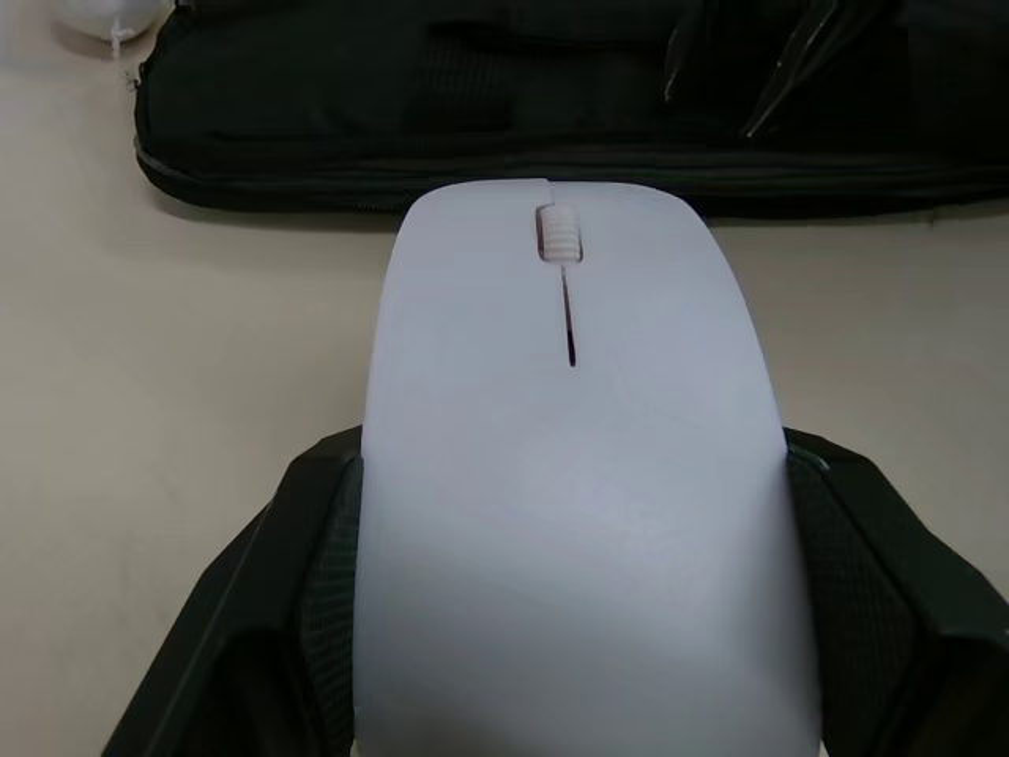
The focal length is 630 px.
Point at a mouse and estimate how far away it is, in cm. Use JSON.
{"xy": [584, 579], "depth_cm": 7.0}
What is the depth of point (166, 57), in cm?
23.5
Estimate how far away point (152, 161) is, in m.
0.21
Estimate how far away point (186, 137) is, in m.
0.21
